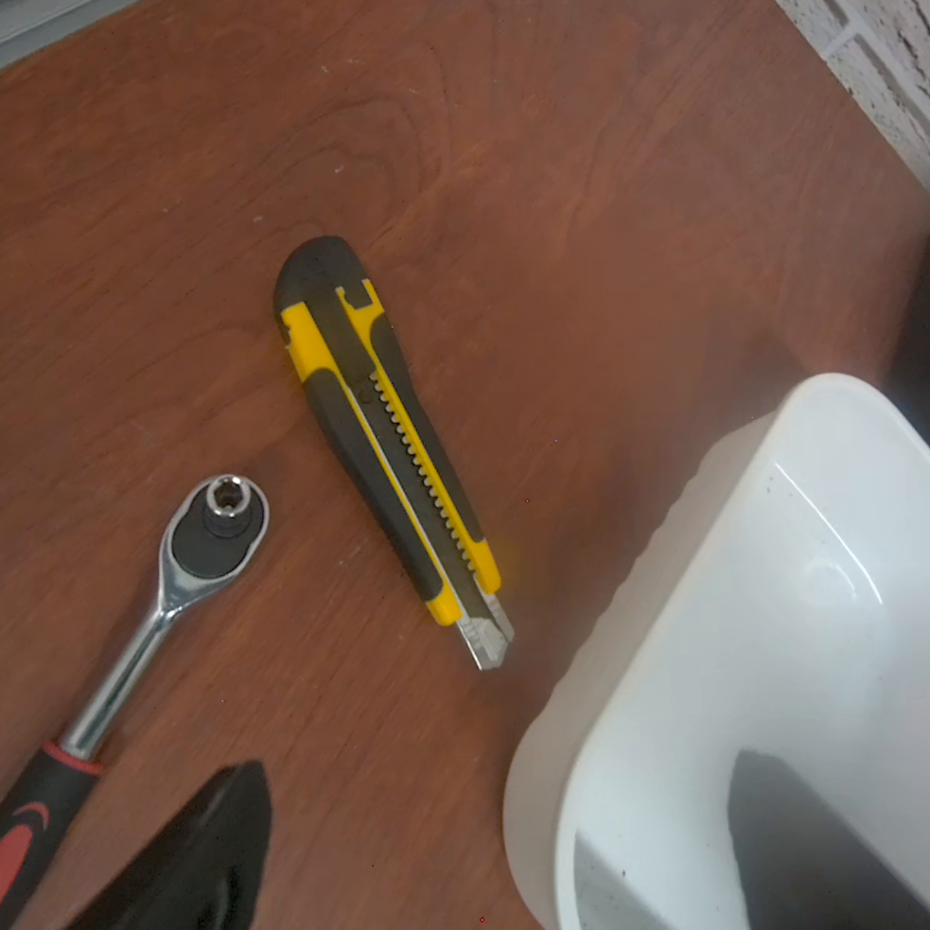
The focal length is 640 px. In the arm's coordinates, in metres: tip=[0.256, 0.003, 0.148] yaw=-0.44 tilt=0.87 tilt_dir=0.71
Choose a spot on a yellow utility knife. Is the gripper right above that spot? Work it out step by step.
Yellow utility knife: at (388, 444)
Going straight down, the gripper lands at: (327, 695)
Offset right in the image: about 0.012 m
Offset up in the image: about 0.082 m
Image right, in the arm's axes = (cos(yaw), sin(yaw)) = (cos(-0.44), sin(-0.44)) = (0.905, -0.426)
Image up, in the arm's axes = (-sin(yaw), cos(yaw)) = (0.426, 0.905)
Move = offset right * image right + offset up * image up = 0.012 * (0.905, -0.426) + 0.082 * (0.426, 0.905) = (0.046, 0.069) m
New position = tip + move = (0.256, 0.003) + (0.046, 0.069) = (0.302, 0.072) m
Length of the move = sqrt(0.046^2 + 0.069^2) = 0.083 m
Lined up (within 0.02 m)? 0.083 >= 0.02, so no
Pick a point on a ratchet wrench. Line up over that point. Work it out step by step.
Ratchet wrench: at (142, 652)
Going straight down, the gripper lands at: (327, 695)
Offset right in the image: about -0.058 m
Offset up in the image: about 0.015 m
Image right, in the arm's axes = (cos(yaw), sin(yaw)) = (cos(-0.44), sin(-0.44)) = (0.905, -0.426)
Image up, in the arm's axes = (-sin(yaw), cos(yaw)) = (0.426, 0.905)
Move = offset right * image right + offset up * image up = -0.058 * (0.905, -0.426) + 0.015 * (0.426, 0.905) = (-0.046, 0.038) m
New position = tip + move = (0.256, 0.003) + (-0.046, 0.038) = (0.210, 0.041) m
Length of the move = sqrt((-0.046)^2 + 0.038^2) = 0.060 m
Lined up already (within 0.02 m)? 0.060 >= 0.02, so no
